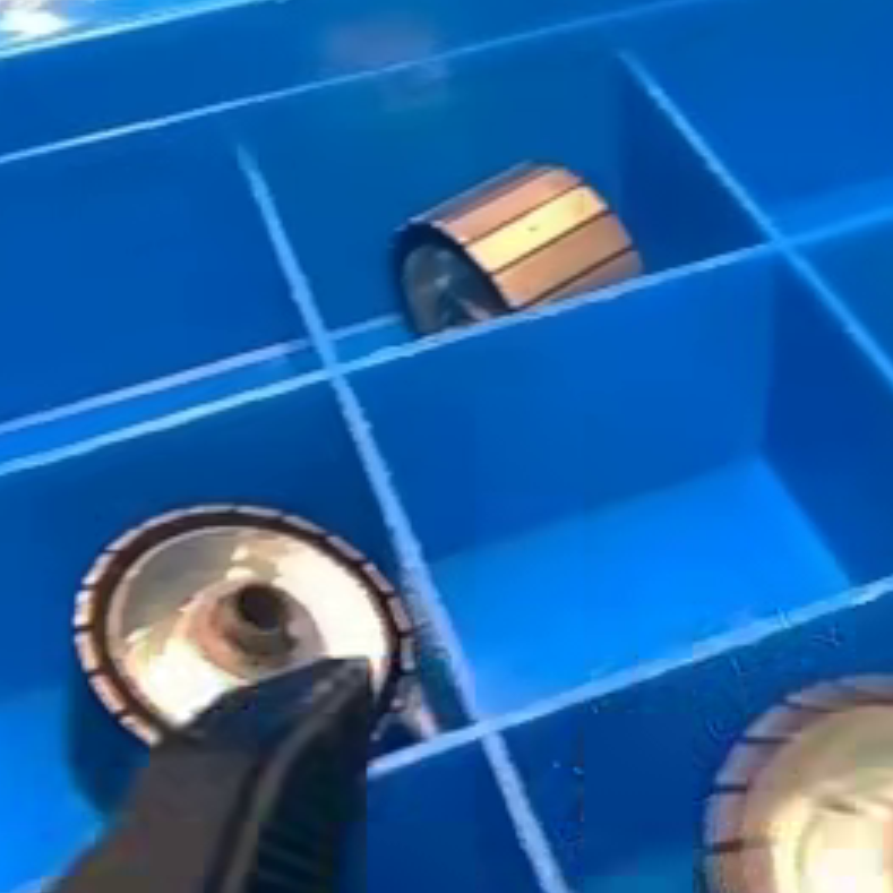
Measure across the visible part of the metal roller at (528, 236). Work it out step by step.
True size ≈ 3.0 cm
Endpoints: (399, 272), (612, 213)
Size in the image = √((612 - 399)² + (272 - 213)²) = 221 px
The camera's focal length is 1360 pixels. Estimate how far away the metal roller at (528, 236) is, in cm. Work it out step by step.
Distance from the camera = focal length × true size / size in the image = 1360 × 3.0 / 221 = 18.5 cm
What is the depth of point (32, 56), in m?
0.162
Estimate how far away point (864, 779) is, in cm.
12.5
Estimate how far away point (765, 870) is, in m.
0.120
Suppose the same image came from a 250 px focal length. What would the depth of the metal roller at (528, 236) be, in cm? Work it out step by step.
Distance from the camera = focal length × true size / size in the image = 250 × 3.0 / 221 = 3.4 cm
